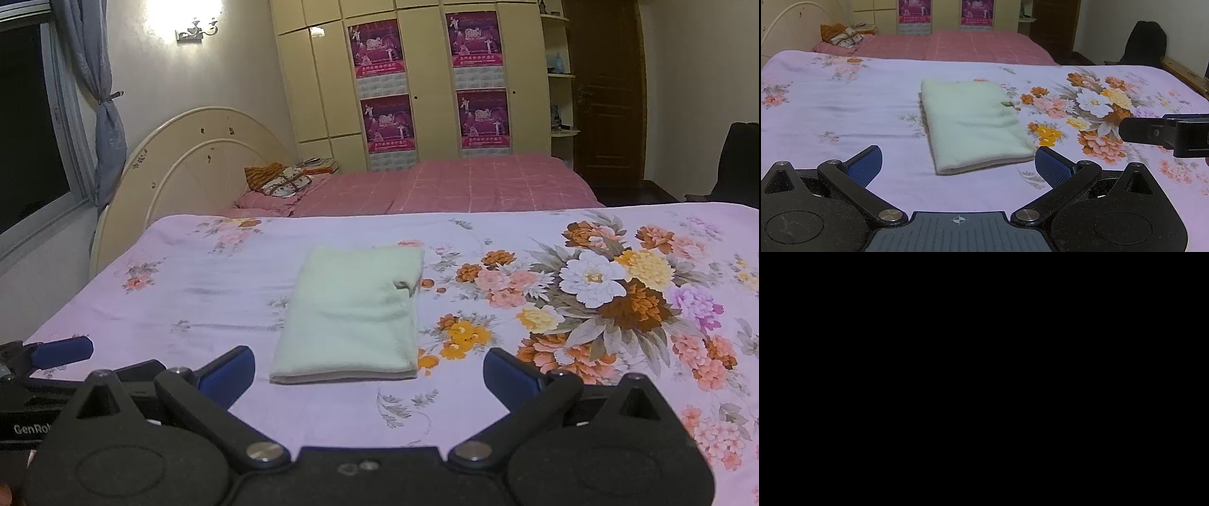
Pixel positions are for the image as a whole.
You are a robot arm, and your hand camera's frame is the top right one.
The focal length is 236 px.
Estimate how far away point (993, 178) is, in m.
0.353
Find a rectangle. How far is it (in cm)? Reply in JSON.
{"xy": [975, 122], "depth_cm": 43.9}
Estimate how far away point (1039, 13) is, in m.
3.041
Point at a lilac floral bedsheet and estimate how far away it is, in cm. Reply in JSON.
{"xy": [834, 112], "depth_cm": 46.4}
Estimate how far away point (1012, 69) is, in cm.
75.3
